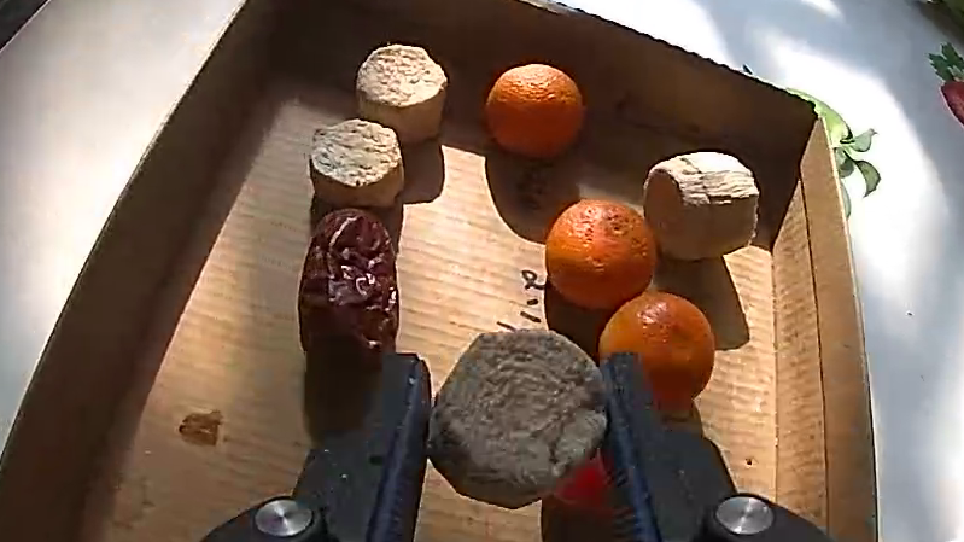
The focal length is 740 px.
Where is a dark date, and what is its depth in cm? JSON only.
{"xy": [346, 296], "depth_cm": 17.8}
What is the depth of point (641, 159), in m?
0.27
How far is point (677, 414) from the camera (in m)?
0.21
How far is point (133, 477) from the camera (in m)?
0.16
